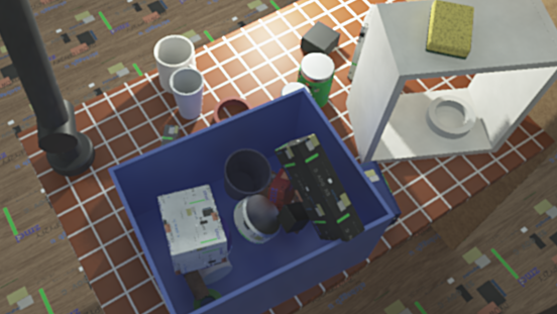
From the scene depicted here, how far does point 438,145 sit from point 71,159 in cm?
80.7

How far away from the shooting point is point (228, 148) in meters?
1.10

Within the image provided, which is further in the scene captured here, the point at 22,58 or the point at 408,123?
the point at 408,123

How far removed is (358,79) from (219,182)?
37.3 cm

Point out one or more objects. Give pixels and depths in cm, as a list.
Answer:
- cylinder (196, 285): 101.0 cm
- block (293, 217): 96.3 cm
- cup (187, 85): 124.4 cm
- box (319, 189): 89.4 cm

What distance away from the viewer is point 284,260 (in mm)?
1119

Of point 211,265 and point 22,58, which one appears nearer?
point 22,58

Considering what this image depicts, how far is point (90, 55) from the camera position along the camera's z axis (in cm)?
222.8

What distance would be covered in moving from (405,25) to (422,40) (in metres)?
0.04

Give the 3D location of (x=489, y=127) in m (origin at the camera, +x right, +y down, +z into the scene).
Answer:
(0.466, -0.065, 1.265)

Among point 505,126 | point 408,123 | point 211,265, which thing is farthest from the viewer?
point 408,123

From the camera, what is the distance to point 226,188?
103.9 cm

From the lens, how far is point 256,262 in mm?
1114

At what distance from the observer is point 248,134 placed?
109.6 cm

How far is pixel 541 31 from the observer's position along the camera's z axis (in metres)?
1.03

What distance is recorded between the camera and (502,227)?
197.9 centimetres

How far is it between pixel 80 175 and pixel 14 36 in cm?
42.9

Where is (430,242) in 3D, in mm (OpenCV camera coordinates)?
(513, 292, 1933)
